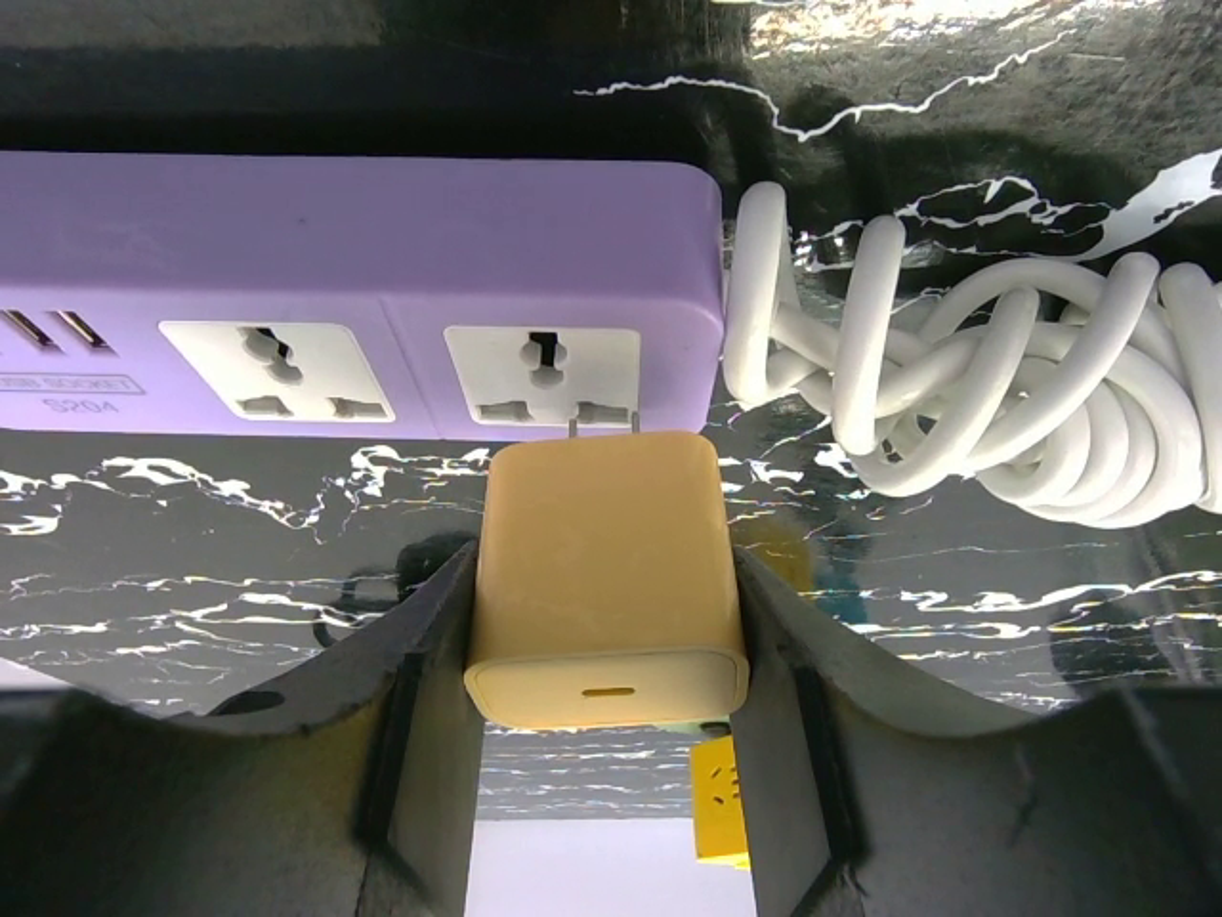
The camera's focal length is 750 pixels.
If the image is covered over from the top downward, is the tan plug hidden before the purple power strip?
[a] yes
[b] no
[b] no
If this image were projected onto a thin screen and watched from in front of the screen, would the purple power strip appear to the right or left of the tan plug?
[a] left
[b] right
[a] left
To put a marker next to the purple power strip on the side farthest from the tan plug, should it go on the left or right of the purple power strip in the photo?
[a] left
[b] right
[a] left
